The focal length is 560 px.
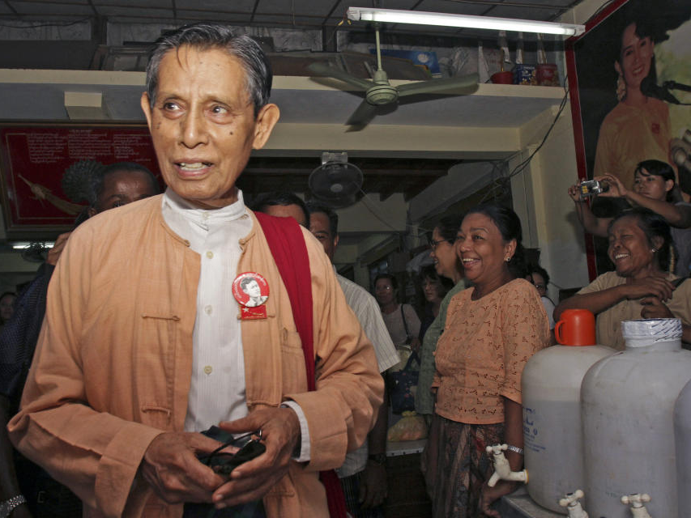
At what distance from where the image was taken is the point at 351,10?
3642 mm

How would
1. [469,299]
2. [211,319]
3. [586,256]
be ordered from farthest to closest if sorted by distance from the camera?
[586,256], [469,299], [211,319]

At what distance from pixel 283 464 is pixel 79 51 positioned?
503 cm

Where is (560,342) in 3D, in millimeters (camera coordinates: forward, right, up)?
(1677, 644, -251)

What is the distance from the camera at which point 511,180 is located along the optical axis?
6276 mm

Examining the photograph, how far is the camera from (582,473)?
151 cm

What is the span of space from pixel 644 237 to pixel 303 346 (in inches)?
88.1

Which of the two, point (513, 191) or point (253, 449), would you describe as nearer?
point (253, 449)

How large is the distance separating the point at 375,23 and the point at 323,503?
3607 millimetres

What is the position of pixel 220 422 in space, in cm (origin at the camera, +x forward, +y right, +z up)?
(91, -20, -27)

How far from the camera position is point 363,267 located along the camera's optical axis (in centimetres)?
1392

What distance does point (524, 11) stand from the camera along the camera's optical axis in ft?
18.8

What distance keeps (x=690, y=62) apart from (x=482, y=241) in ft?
8.49

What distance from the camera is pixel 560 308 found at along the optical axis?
9.88ft

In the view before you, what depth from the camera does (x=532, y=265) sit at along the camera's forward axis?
471cm

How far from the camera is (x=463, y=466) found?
2095 mm

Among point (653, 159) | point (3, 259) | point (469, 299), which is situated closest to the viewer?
point (469, 299)

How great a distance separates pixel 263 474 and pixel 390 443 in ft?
7.67

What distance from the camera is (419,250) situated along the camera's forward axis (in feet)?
28.2

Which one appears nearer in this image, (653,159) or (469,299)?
(469,299)

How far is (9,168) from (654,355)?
15.9ft

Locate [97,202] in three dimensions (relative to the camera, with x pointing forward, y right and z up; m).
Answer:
(1.89, -0.85, 0.19)

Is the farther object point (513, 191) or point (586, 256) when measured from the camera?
point (513, 191)
